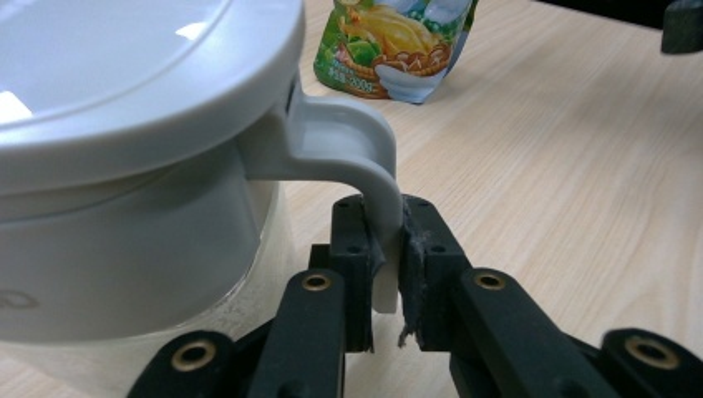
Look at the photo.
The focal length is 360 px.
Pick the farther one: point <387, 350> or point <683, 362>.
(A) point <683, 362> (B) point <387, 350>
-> (B) point <387, 350>
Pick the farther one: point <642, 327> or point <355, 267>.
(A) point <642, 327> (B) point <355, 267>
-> (A) point <642, 327>
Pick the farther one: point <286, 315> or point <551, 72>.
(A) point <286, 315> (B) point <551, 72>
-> (B) point <551, 72>
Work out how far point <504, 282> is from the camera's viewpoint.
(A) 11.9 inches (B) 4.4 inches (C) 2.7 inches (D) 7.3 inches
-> (C) 2.7 inches
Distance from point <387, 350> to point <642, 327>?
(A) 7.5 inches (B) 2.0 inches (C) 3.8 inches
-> (C) 3.8 inches
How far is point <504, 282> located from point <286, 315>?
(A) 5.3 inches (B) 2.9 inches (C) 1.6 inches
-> (C) 1.6 inches
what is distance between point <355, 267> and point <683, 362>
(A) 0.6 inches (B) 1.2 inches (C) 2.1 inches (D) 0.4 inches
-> (C) 2.1 inches
